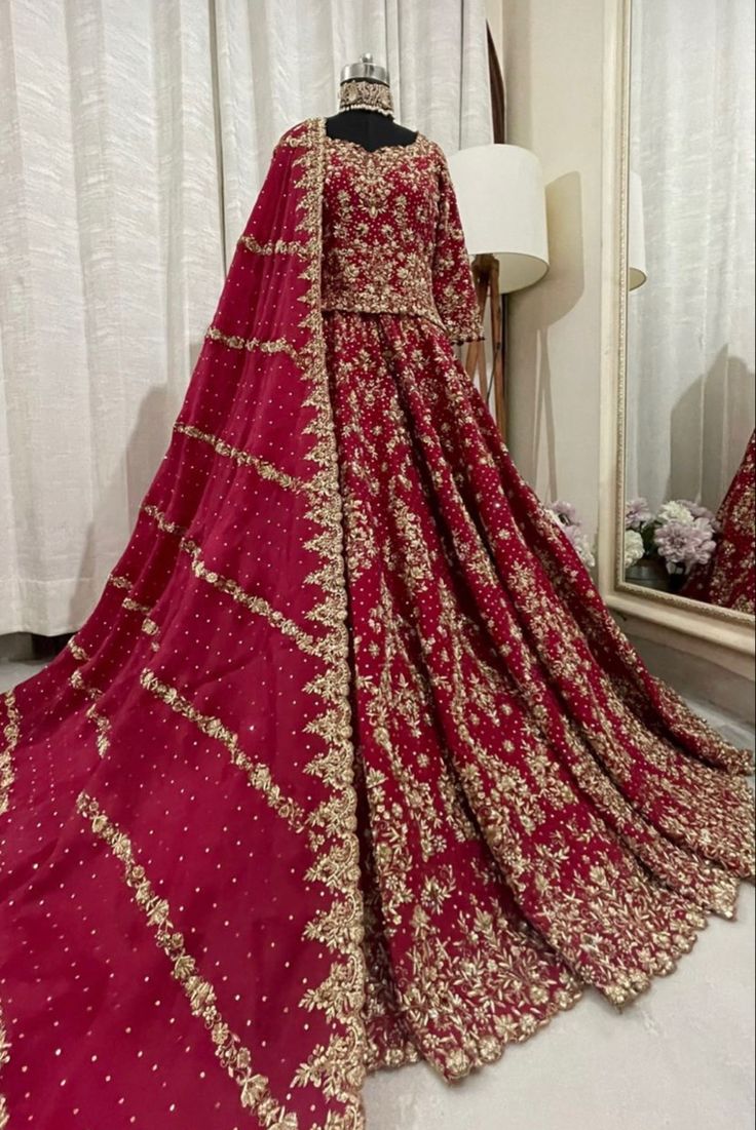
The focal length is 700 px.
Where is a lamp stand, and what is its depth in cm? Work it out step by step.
Pixel: (497, 339)
Edges: (484, 256), (503, 436)
Size in the image = sqrt((503 - 484)**2 + (436 - 256)**2) = 181 px
Physical size ~ 54.9 cm
Depth = focal length * physical size / size in the image = 700 * 54.9 / 181 = 212.3 cm
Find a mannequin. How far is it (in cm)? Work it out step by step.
Pixel: (365, 111)
Edges: (353, 64), (378, 148)
Size in the image = sqrt((378 - 353)**2 + (148 - 64)**2) = 88 px
Physical size ~ 21.2 cm
Depth = focal length * physical size / size in the image = 700 * 21.2 / 88 = 168.6 cm
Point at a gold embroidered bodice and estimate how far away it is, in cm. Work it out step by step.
Pixel: (397, 236)
Edges: (351, 142), (457, 340)
Size in the image = sqrt((457 - 351)**2 + (340 - 142)**2) = 225 px
Physical size ~ 52.7 cm
Depth = focal length * physical size / size in the image = 700 * 52.7 / 225 = 164.0 cm
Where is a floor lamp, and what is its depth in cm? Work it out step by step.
Pixel: (499, 246)
Edges: (501, 145), (501, 432)
Size in the image = 432 - 145 = 287 px
Physical size ~ 80.3 cm
Depth = focal length * physical size / size in the image = 700 * 80.3 / 287 = 195.9 cm
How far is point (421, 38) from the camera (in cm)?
221.6
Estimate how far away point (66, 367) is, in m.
2.074
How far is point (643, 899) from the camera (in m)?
1.275
